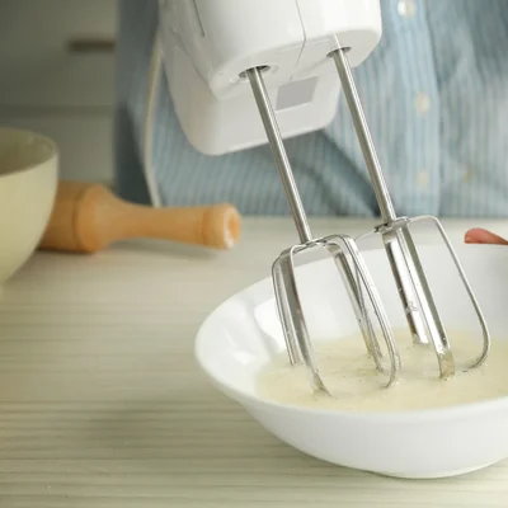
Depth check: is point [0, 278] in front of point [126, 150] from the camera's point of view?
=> yep
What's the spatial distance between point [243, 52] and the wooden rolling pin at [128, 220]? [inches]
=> 13
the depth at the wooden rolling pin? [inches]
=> 36
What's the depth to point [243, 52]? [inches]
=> 25
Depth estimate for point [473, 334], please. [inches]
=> 29
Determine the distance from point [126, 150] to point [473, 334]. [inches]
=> 15
